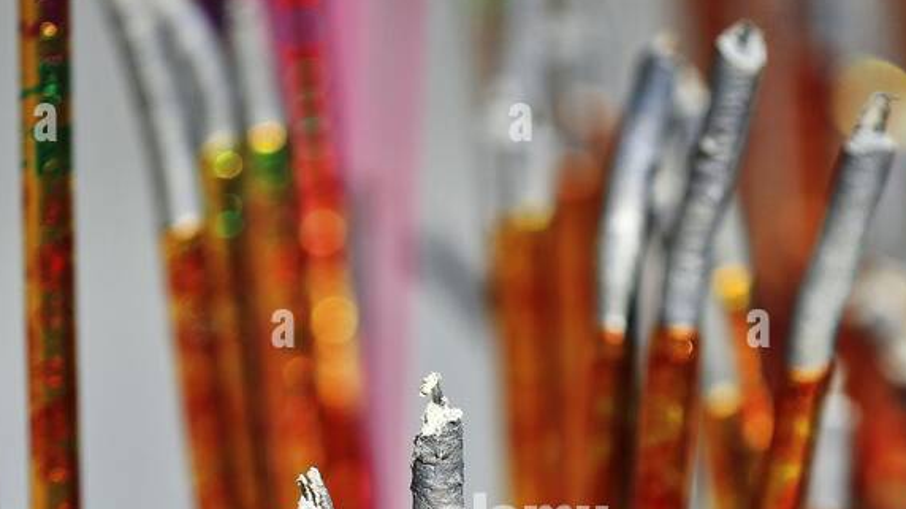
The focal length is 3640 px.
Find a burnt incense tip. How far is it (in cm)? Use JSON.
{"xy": [711, 173], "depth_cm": 66.1}
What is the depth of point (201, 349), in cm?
69.6
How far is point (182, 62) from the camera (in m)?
0.693
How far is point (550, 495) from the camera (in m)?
0.780
